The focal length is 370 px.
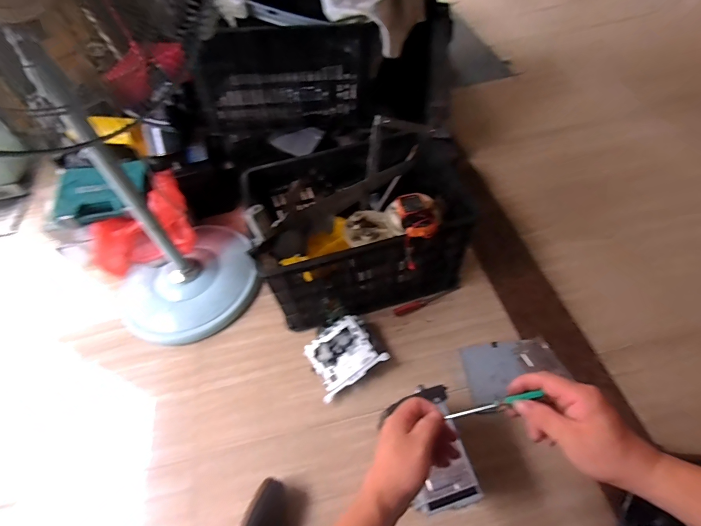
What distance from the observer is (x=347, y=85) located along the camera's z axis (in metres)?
1.036

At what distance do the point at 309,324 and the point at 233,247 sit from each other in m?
0.374

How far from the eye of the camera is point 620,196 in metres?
1.297

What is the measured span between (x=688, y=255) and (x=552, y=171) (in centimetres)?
50.5

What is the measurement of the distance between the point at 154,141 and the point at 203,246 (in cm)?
33.0

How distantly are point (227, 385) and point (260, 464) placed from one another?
200 mm

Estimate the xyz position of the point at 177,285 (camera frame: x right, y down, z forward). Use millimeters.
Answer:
(-494, 64, 1057)

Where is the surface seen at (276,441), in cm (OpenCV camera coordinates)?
(-16.5, 39.8, 82.2)

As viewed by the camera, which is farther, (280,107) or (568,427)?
(280,107)

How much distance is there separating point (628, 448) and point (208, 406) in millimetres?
819

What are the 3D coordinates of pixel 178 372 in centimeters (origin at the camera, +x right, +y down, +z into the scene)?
(-43.6, 27.7, 93.5)

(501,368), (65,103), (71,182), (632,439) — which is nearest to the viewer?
(632,439)

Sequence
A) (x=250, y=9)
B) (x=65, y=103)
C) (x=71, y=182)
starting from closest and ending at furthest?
(x=65, y=103), (x=250, y=9), (x=71, y=182)

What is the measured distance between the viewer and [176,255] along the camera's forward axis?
3.271 ft

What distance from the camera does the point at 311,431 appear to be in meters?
0.821

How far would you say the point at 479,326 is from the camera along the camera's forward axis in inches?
37.30

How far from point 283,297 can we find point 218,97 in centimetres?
59.1

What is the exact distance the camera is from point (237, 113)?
41.70 inches

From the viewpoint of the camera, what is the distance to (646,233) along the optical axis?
4.191 feet

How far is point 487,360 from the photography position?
2.878 feet

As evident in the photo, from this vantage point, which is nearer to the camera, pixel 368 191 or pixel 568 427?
pixel 568 427

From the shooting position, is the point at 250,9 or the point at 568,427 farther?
the point at 250,9

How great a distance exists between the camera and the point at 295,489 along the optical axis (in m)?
0.748
